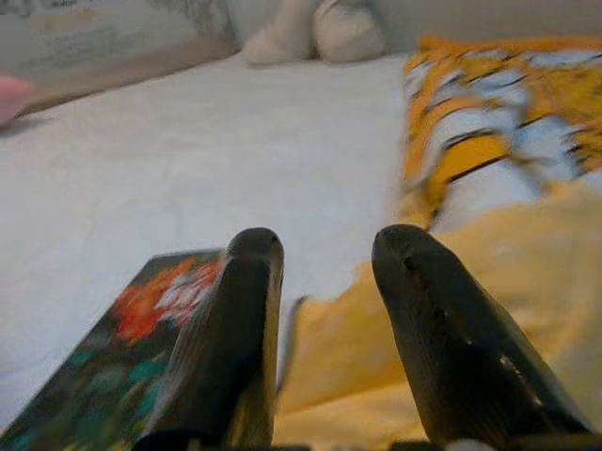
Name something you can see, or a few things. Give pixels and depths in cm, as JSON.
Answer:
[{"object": "book", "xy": [141, 347], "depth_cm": 27.3}]

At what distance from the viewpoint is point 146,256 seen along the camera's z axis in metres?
0.401

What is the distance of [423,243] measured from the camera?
0.281 feet

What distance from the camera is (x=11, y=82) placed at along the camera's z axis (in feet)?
2.827

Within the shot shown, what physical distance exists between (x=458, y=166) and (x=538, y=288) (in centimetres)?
15.6

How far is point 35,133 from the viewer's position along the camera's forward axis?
34.49 inches

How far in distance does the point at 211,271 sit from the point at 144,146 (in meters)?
0.485

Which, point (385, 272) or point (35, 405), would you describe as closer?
point (385, 272)

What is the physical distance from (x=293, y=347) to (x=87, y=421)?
0.436ft

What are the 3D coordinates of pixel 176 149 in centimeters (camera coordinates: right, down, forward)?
(-22.8, -12.8, 68.6)

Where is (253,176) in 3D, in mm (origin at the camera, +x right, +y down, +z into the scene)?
(-69, -64, 546)

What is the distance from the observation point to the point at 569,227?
17.1 centimetres

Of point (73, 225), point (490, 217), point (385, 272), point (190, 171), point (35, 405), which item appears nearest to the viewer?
point (385, 272)

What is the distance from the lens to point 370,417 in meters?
0.143

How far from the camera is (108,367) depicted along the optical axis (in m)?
0.264

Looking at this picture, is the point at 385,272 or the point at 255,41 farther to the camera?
the point at 255,41

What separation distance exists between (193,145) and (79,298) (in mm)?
395

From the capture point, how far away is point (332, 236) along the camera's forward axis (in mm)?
387
